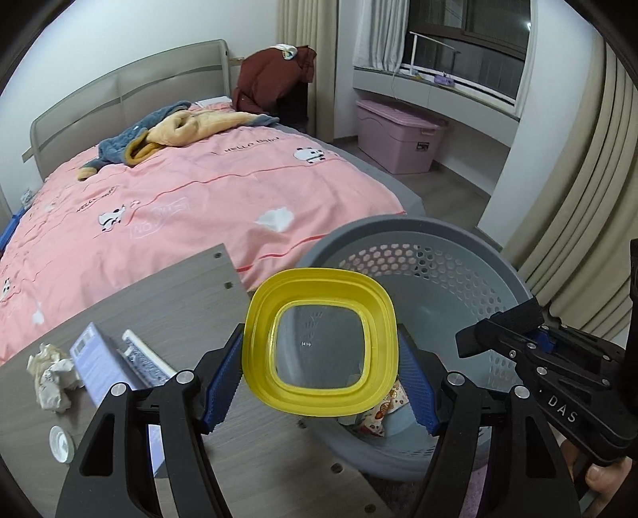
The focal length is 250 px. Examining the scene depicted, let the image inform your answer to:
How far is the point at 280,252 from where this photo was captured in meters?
0.399

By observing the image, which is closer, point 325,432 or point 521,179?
point 325,432

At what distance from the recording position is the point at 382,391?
0.340 feet

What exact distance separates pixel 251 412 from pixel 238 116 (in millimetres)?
1072

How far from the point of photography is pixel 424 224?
261 mm

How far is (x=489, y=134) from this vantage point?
1046mm

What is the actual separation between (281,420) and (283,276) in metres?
0.109

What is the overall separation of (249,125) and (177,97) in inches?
47.58

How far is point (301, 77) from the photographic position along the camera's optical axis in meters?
1.078

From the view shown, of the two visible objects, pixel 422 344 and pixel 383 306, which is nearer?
pixel 383 306

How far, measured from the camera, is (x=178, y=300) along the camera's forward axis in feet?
0.703

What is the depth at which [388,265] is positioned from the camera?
308mm

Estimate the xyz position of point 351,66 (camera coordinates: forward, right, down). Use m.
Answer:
(1.502, 0.260, -1.715)

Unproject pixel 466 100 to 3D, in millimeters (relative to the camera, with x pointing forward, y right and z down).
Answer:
(1029, 900, -1061)

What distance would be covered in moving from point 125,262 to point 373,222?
40.8cm

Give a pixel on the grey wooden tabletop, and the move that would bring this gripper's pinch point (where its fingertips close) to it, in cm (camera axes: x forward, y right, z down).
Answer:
(187, 303), offset (8.3, -12.9, -0.5)

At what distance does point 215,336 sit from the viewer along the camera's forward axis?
0.638ft

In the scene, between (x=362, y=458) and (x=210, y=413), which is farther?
(x=362, y=458)
